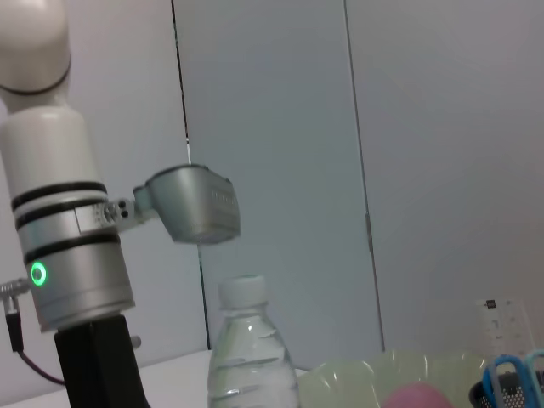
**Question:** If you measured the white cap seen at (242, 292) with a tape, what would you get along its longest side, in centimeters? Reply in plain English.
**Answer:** The real-world length of the white cap seen at (242, 292) comes to approximately 3.0 cm.

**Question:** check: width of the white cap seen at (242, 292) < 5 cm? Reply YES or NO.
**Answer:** YES

